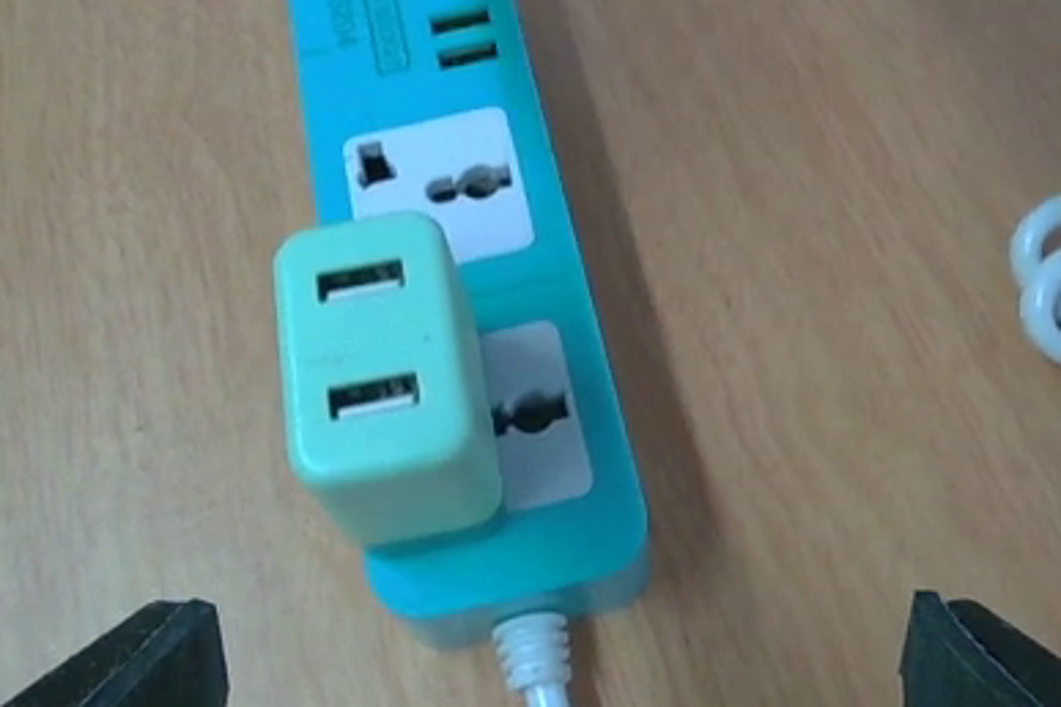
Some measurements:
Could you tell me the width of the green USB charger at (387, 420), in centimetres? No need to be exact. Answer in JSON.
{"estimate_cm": 3}
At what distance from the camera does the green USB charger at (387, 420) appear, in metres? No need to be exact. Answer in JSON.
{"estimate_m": 0.14}
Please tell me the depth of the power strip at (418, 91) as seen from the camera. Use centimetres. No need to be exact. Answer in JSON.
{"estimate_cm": 22}
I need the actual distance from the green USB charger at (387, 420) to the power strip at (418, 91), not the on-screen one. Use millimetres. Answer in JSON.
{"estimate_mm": 99}
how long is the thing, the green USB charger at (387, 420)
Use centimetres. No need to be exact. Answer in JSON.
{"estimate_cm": 5}
